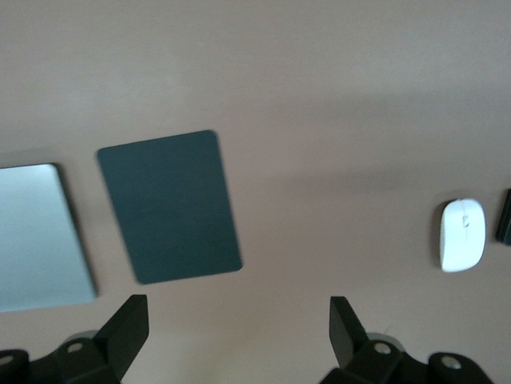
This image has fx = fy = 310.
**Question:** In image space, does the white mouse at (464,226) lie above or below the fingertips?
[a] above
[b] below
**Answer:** [a] above

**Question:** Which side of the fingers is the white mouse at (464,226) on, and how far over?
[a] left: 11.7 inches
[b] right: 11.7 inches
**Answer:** [b] right: 11.7 inches

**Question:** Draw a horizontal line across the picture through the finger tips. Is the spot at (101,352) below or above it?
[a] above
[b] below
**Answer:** [b] below

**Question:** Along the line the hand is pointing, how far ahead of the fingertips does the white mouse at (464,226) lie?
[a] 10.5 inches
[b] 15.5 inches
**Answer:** [a] 10.5 inches

